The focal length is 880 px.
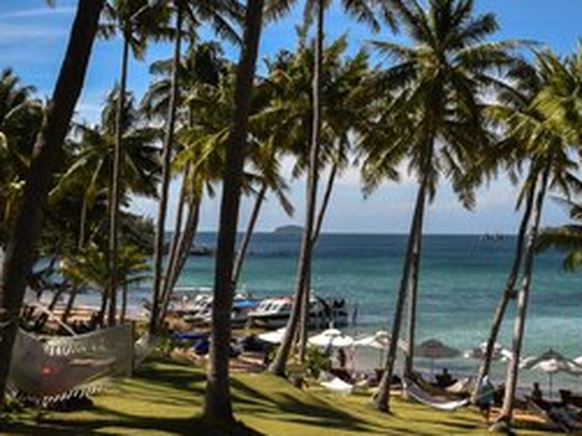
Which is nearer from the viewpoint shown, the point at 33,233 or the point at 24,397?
the point at 33,233

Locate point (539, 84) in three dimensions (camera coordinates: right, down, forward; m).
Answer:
(7.79, -4.17, 26.64)

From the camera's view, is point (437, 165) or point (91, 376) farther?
point (437, 165)

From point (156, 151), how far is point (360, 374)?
1357cm

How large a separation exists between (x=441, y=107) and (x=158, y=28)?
1084 centimetres

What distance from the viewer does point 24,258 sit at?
29.3ft

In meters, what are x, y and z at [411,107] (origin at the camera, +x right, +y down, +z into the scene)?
(3.51, -3.19, 24.99)

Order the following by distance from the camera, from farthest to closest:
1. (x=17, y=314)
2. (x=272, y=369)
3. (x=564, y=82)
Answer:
(x=272, y=369) > (x=564, y=82) > (x=17, y=314)

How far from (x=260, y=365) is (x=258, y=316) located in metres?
27.1

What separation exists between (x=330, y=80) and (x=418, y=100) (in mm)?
4852

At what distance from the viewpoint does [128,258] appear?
104 ft

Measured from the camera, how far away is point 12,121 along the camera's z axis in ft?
127

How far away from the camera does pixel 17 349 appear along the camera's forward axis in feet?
43.2

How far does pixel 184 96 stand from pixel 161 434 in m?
22.6

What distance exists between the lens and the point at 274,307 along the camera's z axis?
220ft

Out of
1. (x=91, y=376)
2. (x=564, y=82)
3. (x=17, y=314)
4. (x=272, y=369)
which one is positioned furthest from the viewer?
(x=272, y=369)

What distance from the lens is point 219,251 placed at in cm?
1487

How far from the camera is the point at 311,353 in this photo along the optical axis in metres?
35.8

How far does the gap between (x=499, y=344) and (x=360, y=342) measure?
630 inches

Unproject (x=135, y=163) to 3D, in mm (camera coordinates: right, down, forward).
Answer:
(-6533, -2404, 38667)

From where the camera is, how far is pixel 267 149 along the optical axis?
29653 mm

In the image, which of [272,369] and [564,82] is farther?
[272,369]

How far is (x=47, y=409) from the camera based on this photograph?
15.8 metres
